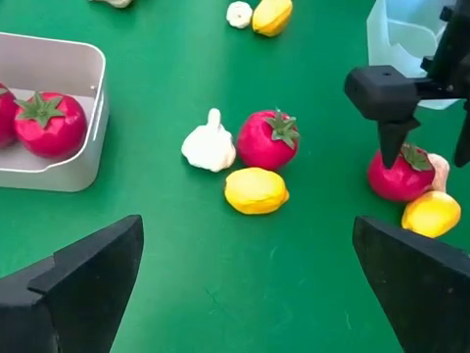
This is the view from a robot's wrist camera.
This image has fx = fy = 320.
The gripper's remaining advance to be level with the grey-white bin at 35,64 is 10.5 in.
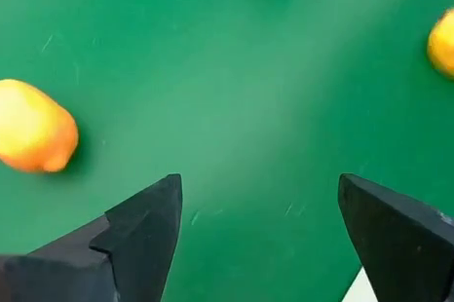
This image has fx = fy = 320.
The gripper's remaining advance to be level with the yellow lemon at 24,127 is 3.4 in.
